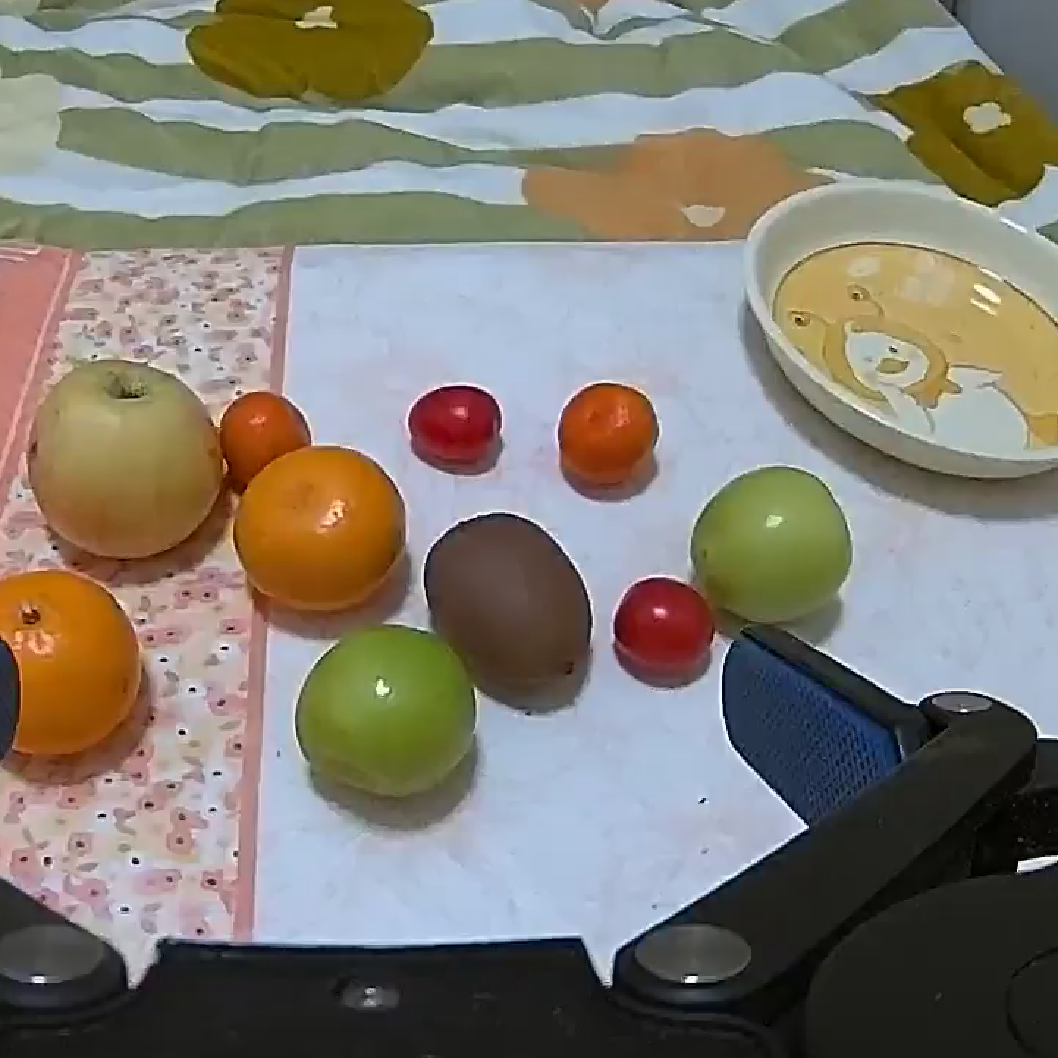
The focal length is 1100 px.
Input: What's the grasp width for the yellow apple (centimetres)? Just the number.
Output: 7.0
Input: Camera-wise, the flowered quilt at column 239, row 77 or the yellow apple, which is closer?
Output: yellow apple
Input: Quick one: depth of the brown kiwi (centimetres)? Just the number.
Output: 34.6
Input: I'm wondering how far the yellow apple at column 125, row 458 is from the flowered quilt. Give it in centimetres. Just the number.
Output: 77.4
